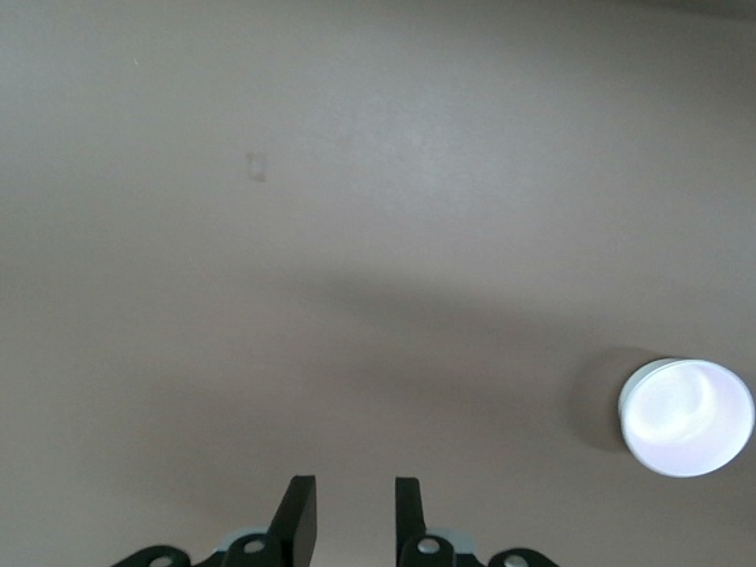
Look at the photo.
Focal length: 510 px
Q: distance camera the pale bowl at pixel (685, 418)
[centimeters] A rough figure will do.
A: 54 cm
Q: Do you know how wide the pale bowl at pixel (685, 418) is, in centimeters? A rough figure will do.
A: 13 cm
